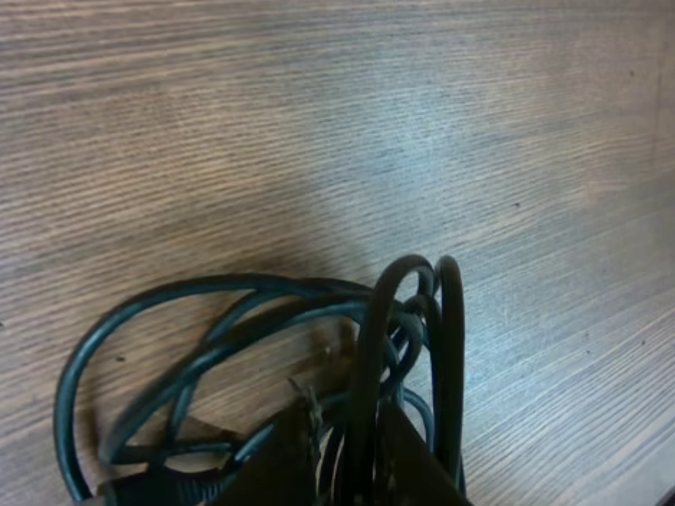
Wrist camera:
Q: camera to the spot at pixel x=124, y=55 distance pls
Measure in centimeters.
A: 15.0
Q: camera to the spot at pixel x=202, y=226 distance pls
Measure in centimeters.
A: 17.3
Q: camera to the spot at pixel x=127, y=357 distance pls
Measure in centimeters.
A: 16.9
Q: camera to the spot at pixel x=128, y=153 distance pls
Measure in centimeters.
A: 15.6
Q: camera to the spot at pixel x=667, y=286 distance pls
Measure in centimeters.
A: 36.0
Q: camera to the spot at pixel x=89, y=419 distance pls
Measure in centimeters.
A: 16.7
